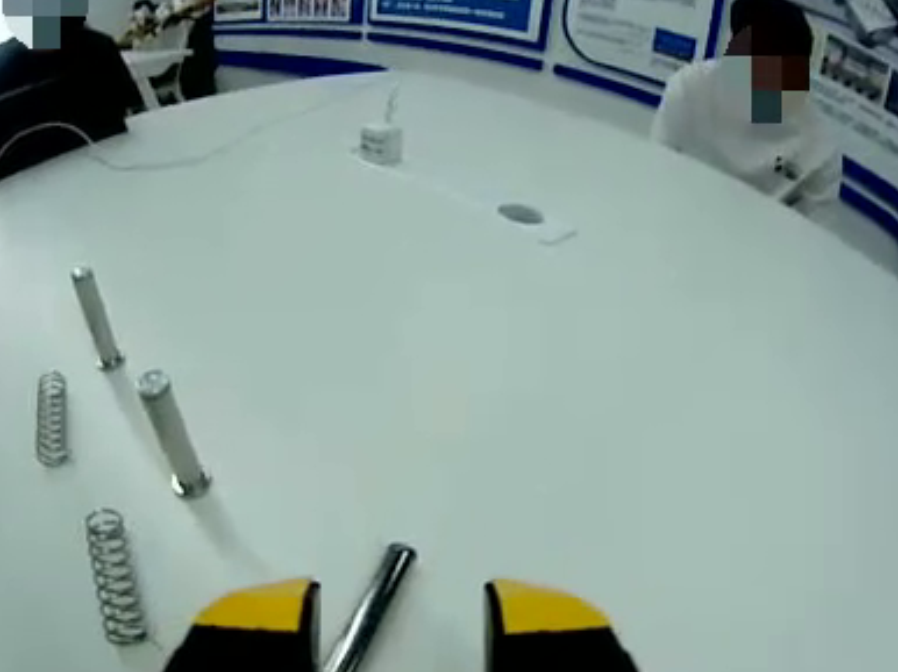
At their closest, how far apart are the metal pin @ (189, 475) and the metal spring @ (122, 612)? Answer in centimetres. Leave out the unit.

2.6

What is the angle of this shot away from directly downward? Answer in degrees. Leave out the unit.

52

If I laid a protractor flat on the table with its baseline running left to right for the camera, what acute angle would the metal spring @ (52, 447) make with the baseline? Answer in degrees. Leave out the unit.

59

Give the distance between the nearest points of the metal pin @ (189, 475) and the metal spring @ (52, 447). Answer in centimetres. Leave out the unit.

6.3

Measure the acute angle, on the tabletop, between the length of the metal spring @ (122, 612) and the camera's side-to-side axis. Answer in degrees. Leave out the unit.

57

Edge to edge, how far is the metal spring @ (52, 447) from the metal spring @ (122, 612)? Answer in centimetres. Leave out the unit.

3.8

